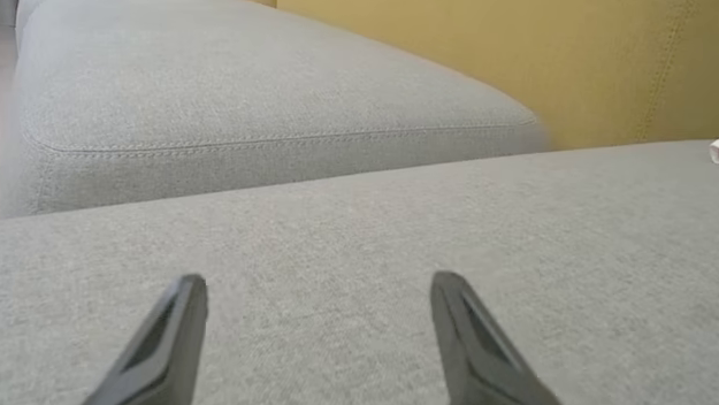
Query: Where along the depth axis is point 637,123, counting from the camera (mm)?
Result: 639
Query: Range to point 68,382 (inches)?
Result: 5.0
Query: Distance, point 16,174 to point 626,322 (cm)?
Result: 45.8
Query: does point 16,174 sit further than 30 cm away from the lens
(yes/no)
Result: yes
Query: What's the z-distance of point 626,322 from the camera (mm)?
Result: 173
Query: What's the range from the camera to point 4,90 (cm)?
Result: 177.5
